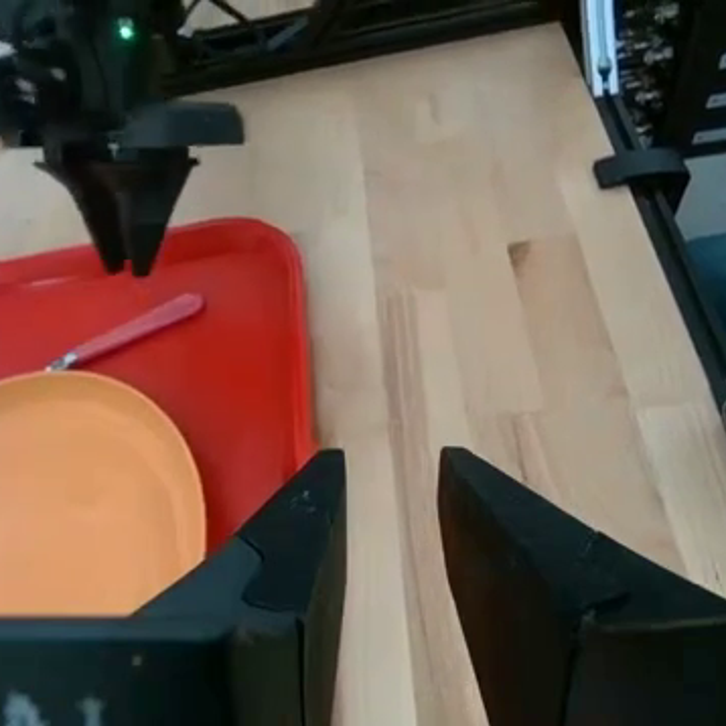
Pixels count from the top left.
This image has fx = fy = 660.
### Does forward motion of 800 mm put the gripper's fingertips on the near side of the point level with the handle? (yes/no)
no

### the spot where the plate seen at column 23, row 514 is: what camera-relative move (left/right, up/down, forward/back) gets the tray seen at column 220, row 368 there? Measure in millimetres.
left by 118 mm / down by 92 mm / back by 35 mm

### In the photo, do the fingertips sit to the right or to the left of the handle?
right

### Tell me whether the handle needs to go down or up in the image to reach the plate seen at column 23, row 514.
down

